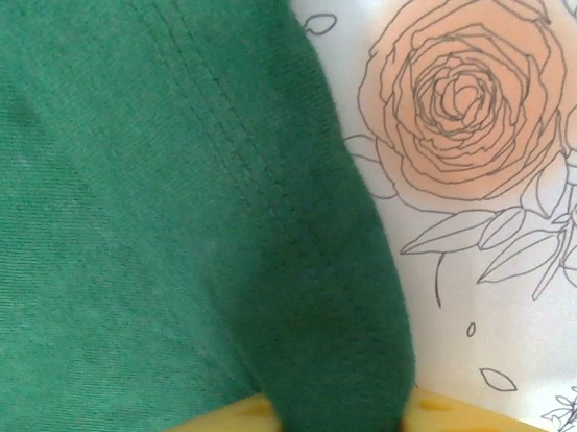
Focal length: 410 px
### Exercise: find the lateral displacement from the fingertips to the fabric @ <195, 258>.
Left 27 mm.

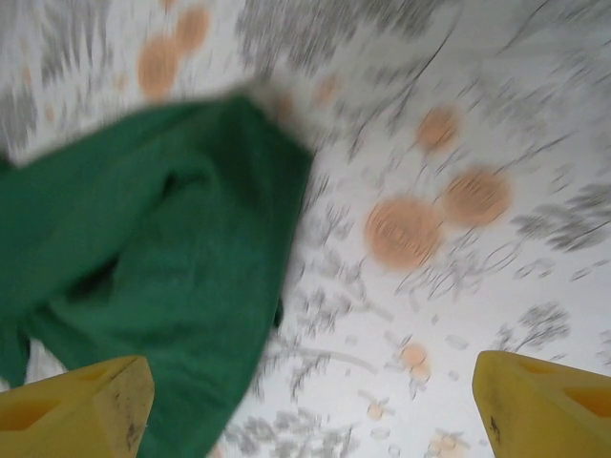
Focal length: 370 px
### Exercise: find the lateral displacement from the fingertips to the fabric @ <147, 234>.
Left 95 mm.

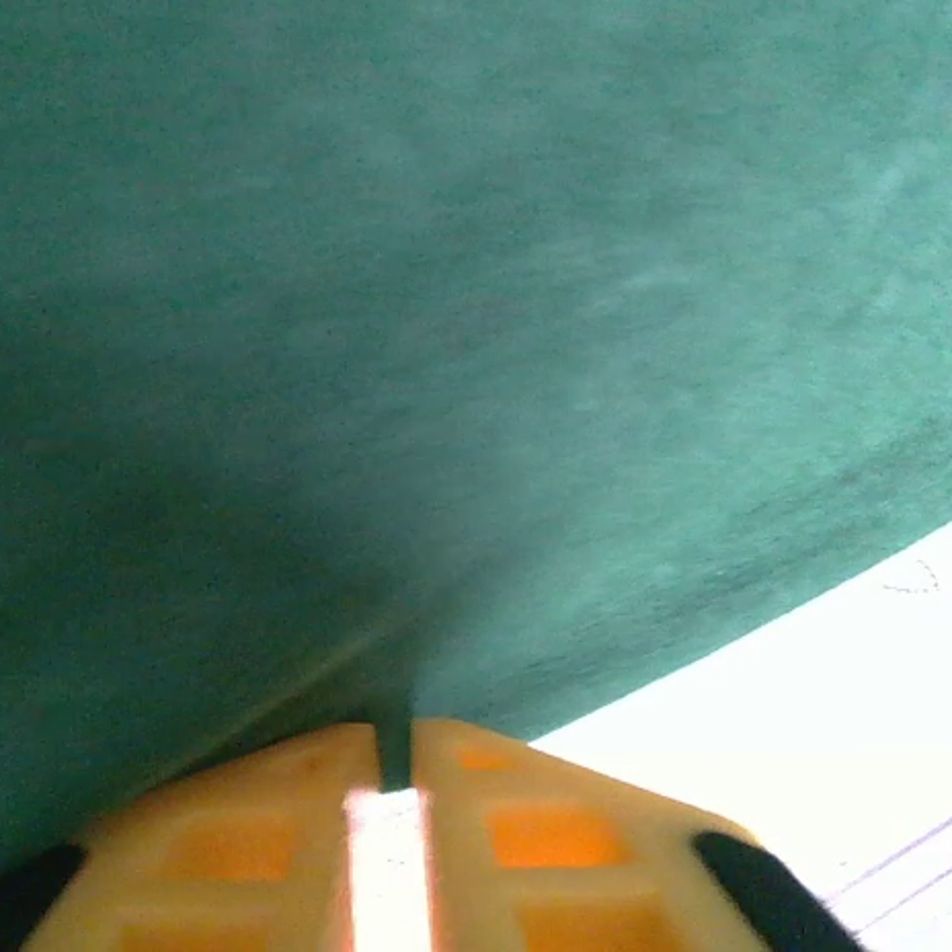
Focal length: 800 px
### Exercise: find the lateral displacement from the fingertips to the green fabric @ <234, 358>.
Left 13 mm.

